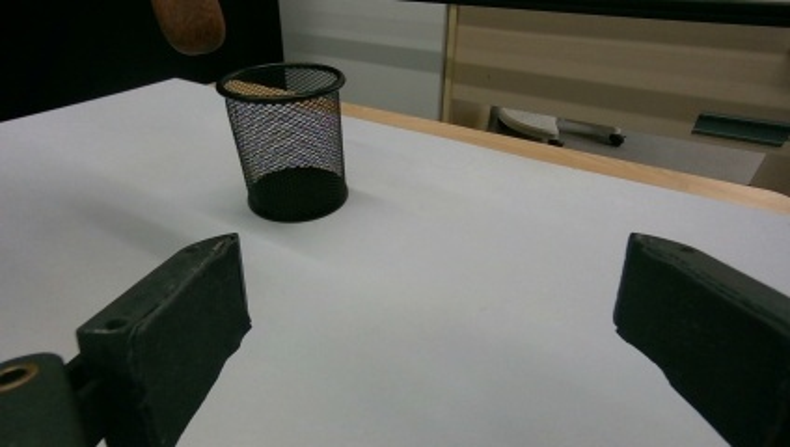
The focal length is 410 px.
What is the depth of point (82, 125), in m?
0.47
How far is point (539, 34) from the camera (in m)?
1.28
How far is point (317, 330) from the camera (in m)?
0.23
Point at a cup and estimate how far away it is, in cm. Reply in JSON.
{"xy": [287, 140], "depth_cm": 27.7}
